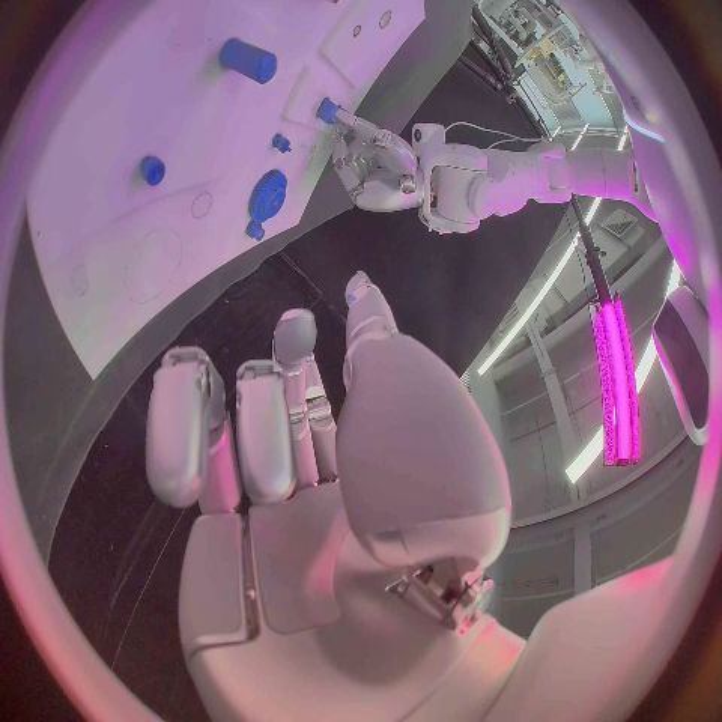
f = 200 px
In the actual world, point x=215, y=209 is how far from point x=534, y=384? Use cm.
=> The 3D distance between point x=215, y=209 and point x=534, y=384 comes to 311.8 cm.
Need to know how much deeper point x=515, y=366 is than point x=491, y=223. Use cm.
=> Taking point x=491, y=223 as the reference, point x=515, y=366 is farther away by 130.0 cm.
Does the camera see point x=247, y=300 from a shorter distance than point x=534, y=384? Return a boolean.
=> true
How far away does point x=215, y=209 sit from the point where this was shot? Use cm.
=> The distance from the camera to point x=215, y=209 is 15.7 cm.
Which of the two, point x=479, y=242 or point x=300, y=185, is further from the camera?
=> Comparing point x=300, y=185 and point x=479, y=242, the more distant object is point x=479, y=242.
